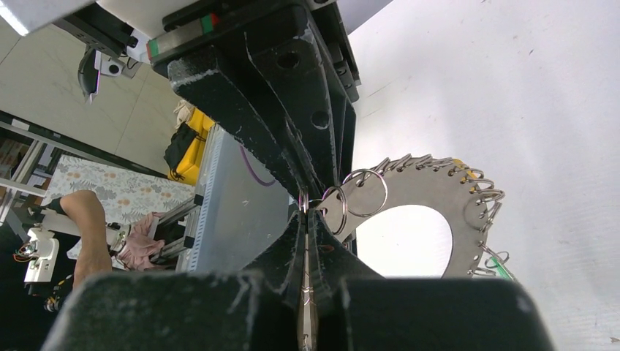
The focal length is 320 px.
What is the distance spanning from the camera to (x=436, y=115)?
1.422 ft

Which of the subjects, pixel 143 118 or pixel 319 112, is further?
pixel 143 118

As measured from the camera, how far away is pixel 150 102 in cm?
268.7

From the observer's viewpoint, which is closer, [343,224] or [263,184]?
[343,224]

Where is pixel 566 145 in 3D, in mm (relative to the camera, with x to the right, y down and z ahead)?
(253, -33, 307)

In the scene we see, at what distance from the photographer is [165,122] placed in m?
2.726

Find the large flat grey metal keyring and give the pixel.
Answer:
(428, 191)

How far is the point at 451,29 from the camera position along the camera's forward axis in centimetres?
47.5

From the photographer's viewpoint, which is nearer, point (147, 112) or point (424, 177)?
point (424, 177)

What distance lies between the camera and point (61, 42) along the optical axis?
234.1 centimetres

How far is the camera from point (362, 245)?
438mm

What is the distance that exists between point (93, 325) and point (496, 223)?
367 millimetres

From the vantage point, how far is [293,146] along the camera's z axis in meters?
0.146

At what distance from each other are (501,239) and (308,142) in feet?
0.893

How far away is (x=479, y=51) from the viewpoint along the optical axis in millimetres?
422

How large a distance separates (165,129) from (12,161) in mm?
1038

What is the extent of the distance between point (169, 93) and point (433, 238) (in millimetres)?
2933

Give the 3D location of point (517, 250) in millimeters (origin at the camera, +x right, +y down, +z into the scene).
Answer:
(200, 70, 303)
